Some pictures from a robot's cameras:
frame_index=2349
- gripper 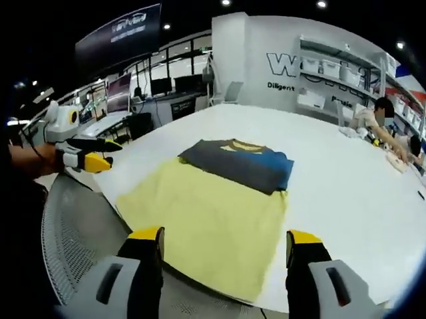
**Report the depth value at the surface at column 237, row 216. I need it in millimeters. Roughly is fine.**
256 millimetres

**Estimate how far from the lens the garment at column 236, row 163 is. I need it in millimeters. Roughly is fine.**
396 millimetres

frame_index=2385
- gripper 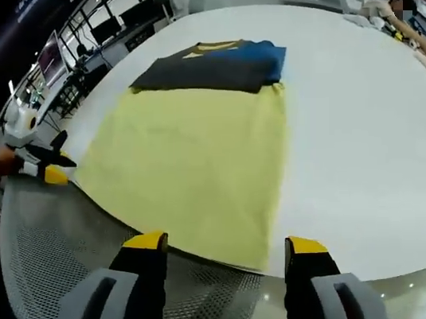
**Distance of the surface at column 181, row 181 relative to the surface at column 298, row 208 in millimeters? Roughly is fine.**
128 millimetres

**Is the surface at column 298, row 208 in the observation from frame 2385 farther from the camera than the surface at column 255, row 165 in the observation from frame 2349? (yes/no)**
no

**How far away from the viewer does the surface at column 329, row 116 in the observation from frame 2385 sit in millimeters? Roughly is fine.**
177 millimetres

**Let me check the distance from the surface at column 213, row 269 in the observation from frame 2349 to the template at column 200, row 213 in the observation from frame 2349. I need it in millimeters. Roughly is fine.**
119 millimetres

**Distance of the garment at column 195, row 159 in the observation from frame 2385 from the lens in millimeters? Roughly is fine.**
197 millimetres

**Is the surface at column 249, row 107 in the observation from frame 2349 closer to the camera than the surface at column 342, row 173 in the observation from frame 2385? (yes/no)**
no

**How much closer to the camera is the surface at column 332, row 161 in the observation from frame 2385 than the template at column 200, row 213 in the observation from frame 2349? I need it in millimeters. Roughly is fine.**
117 millimetres

